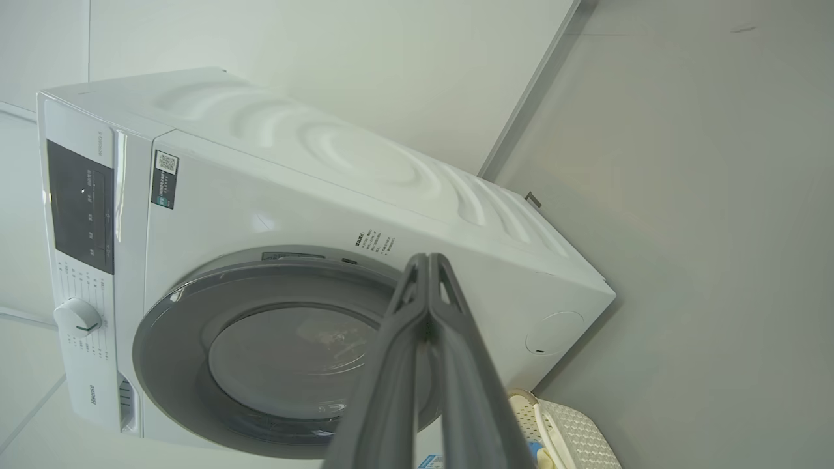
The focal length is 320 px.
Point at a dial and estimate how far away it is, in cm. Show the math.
Position in the image: (76, 314)
Opposite edges: (64, 301), (88, 334)
Span in pixels = sqrt((88 - 64)^2 + (334 - 301)^2) = 41 px
Actual span ≈ 5.3 cm
Depth = focal length * actual span / span in pixels = 320 * 5.3 / 41 = 41.4 cm
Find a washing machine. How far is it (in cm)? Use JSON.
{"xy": [244, 213], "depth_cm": 39.3}
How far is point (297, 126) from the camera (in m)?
0.531
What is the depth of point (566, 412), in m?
0.512
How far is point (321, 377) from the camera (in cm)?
63.2
